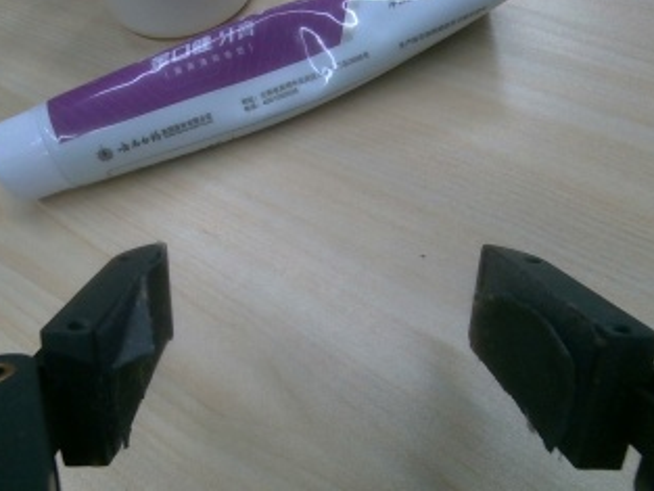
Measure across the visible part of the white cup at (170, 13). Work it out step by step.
True size ≈ 5.3 cm
Opposite edges: (113, 13), (235, 13)
Size in the image = 235 - 113 = 122 px
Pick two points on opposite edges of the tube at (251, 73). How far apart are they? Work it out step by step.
True size ≈ 3.5 cm
Opposite edges: (233, 24), (270, 123)
Size in the image = sqrt((270 - 233)^2 + (123 - 24)^2) = 106 px
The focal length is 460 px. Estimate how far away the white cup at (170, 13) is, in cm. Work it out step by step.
Distance from the camera = focal length * true size / size in the image = 460 * 5.3 / 122 = 20.0 cm
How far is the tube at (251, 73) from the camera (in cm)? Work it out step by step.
Distance from the camera = focal length * true size / size in the image = 460 * 3.5 / 106 = 15.2 cm
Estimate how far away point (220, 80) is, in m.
0.148
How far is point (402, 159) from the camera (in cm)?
15.3
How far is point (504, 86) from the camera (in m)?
0.164
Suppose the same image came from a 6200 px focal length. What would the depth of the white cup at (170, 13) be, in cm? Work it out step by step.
Distance from the camera = focal length * true size / size in the image = 6200 * 5.3 / 122 = 269.3 cm
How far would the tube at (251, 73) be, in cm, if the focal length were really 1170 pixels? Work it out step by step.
Distance from the camera = focal length * true size / size in the image = 1170 * 3.5 / 106 = 38.6 cm
